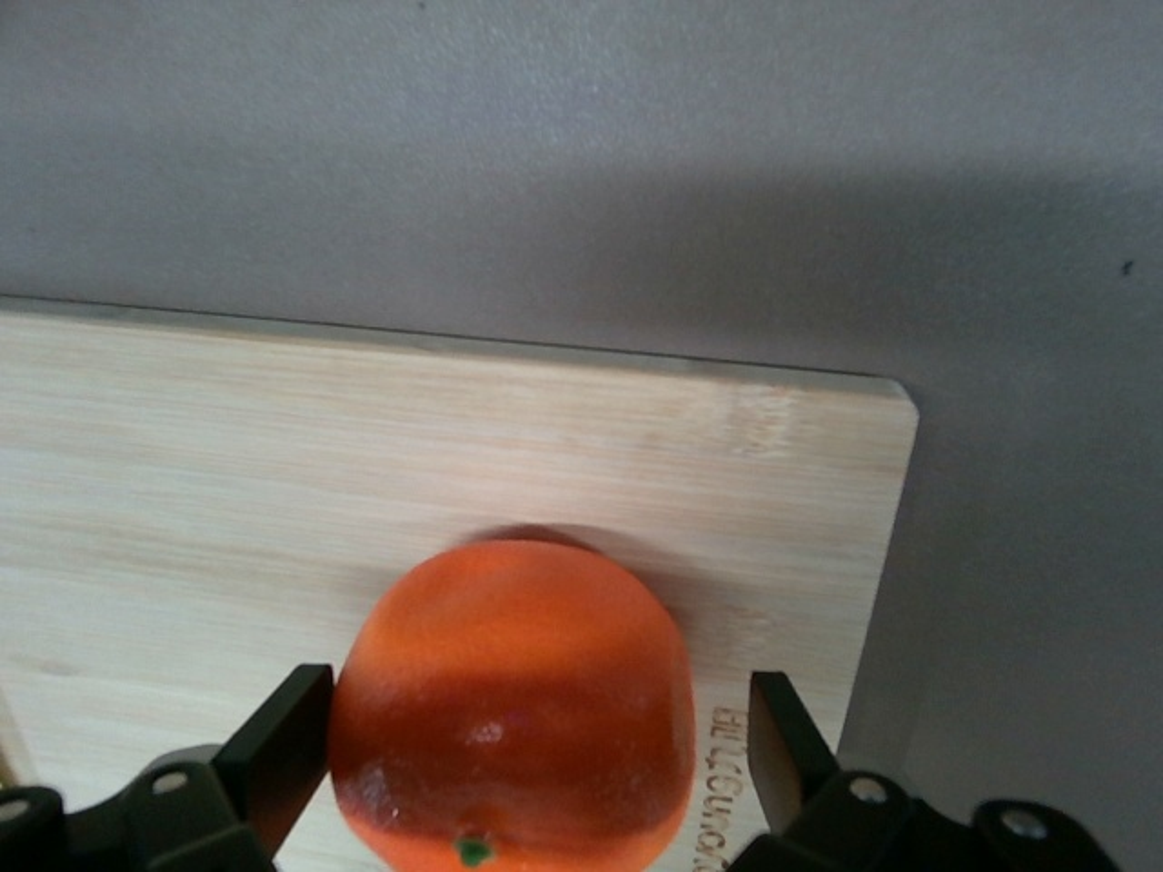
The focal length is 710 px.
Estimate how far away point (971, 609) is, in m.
0.171
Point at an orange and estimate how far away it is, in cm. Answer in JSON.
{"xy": [511, 734], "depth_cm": 12.1}
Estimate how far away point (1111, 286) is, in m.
0.141
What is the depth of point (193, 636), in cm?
19.6
